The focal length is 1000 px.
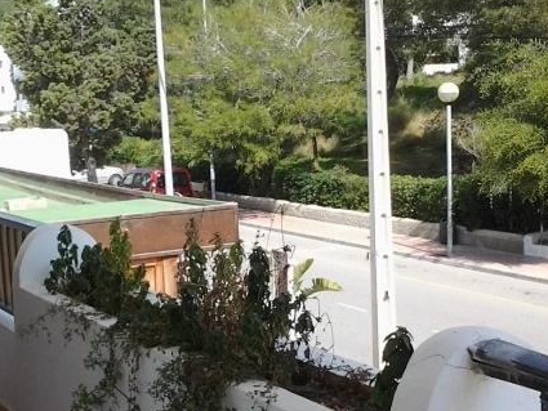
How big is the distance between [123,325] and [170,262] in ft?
10.2

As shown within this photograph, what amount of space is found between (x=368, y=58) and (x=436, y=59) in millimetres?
25814

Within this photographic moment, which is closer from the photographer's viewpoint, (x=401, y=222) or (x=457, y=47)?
(x=401, y=222)

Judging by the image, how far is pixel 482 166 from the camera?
20.3 metres

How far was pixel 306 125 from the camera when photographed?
29.6 metres

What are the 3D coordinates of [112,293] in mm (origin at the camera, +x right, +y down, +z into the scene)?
(-665, 362, 4090)

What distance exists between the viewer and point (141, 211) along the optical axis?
6.80 meters

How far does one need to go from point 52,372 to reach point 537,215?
18443 millimetres

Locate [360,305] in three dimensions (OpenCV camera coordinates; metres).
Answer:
(1.42, 1.66, 16.43)

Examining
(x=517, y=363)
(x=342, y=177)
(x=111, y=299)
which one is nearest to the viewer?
(x=517, y=363)

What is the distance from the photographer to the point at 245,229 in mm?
26101

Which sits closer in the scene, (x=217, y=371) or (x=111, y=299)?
(x=217, y=371)

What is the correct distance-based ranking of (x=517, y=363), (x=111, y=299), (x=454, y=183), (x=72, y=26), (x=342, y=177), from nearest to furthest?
1. (x=517, y=363)
2. (x=111, y=299)
3. (x=454, y=183)
4. (x=342, y=177)
5. (x=72, y=26)

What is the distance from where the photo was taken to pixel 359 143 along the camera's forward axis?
34.3 metres

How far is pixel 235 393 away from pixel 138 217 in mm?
3617

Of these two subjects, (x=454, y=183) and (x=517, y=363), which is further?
(x=454, y=183)

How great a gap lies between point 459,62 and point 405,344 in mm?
32924

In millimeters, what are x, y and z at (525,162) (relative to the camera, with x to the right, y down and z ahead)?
(4576, -768, 18453)

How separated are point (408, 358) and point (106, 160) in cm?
3992

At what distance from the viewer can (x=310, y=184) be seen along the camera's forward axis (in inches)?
1108

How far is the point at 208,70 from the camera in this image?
30.6 metres

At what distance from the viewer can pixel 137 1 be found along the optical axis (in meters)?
48.9

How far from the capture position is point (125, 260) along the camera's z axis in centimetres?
434
